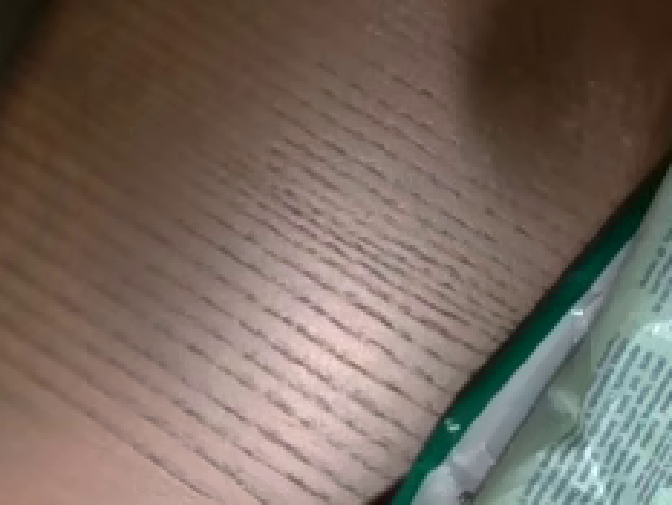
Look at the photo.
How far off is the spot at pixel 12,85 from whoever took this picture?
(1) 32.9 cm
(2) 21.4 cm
2
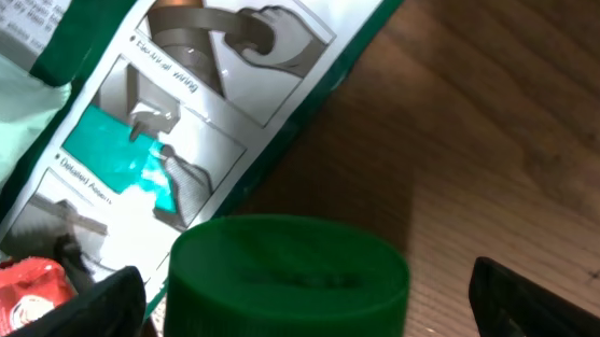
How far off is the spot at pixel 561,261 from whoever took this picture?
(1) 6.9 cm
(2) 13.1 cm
2
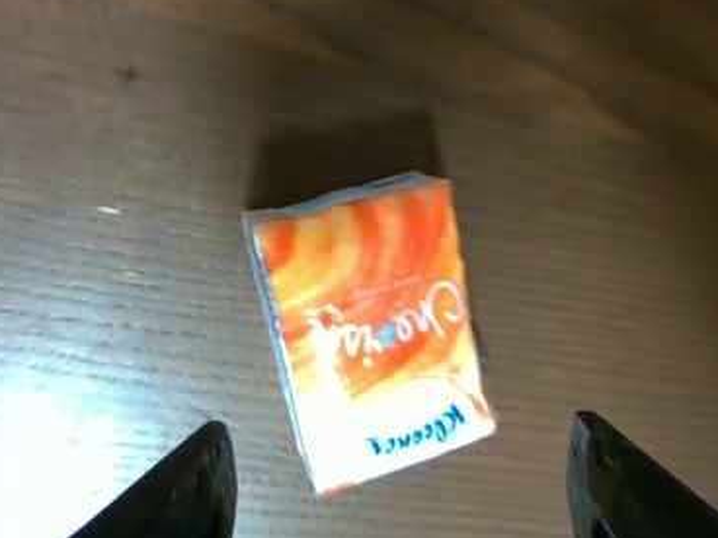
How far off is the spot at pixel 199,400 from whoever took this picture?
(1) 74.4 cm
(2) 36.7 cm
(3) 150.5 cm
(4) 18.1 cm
4
